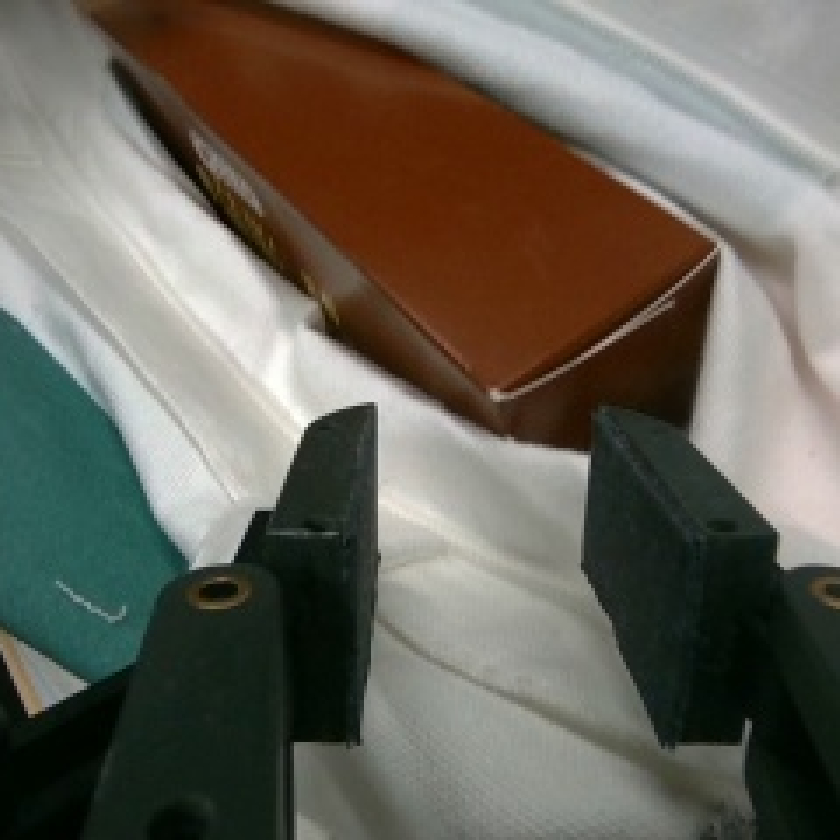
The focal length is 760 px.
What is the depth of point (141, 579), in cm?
15.4
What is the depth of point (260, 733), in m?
0.054
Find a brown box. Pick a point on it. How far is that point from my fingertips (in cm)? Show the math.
Where the fingertips would meet: pixel (479, 463), depth ≈ 11.2 cm
Brown box: pixel (495, 271), depth ≈ 14.1 cm
Ahead = object depth − fingertip depth = 14.1 − 11.2 = 2.9 cm
Right of the fingertips ≈ 0.5 cm
Down from the fingertips ≈ -3.4 cm
Total distance = √(ahead² + right² + down²) = √(2.9² + 0.5² + (-3.4)²) = 4.5 cm
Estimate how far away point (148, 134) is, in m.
0.223
